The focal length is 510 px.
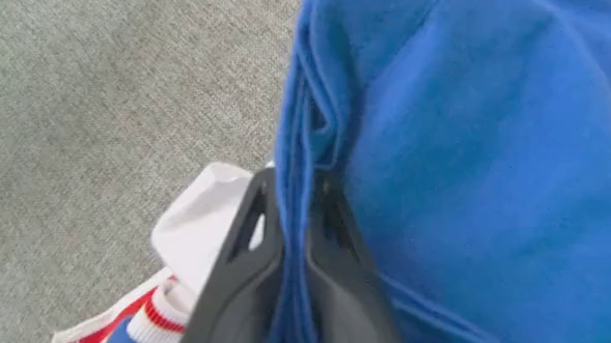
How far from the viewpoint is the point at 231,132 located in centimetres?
16.0

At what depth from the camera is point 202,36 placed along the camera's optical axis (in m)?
0.17

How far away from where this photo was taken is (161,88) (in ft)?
0.55

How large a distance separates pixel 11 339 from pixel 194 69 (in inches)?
4.29

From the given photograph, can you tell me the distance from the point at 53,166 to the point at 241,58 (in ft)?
0.25

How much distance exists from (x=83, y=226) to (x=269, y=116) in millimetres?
73

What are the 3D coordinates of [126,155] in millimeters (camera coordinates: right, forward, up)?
(-60, 168, 5)

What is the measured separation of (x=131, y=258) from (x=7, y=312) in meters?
0.05

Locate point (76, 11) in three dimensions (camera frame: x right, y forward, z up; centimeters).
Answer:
(-8.4, 18.0, 5.8)

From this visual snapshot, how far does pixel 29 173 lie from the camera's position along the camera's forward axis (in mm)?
178

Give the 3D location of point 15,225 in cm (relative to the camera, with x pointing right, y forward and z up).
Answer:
(-10.2, 17.8, -1.9)

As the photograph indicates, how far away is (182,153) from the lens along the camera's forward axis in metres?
0.16

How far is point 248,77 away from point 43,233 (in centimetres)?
8.9

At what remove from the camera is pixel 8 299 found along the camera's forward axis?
0.578ft

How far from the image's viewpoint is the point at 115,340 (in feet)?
0.47

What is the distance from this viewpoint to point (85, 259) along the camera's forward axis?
169 millimetres

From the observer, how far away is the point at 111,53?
0.571 feet
